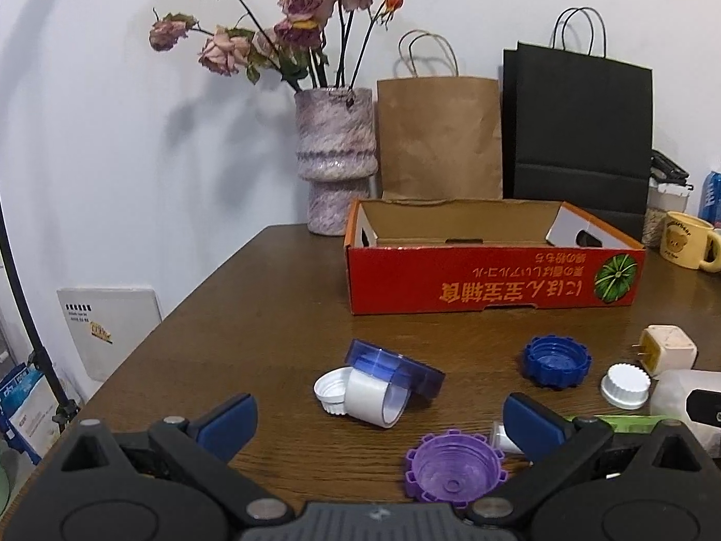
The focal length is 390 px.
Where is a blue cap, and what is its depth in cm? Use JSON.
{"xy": [387, 365], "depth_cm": 22.6}
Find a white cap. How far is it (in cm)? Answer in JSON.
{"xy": [626, 386], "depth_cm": 23.8}
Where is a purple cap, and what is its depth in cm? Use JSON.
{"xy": [456, 468], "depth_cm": 18.8}
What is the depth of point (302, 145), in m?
0.558
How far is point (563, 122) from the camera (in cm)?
51.0
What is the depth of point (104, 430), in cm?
7.5
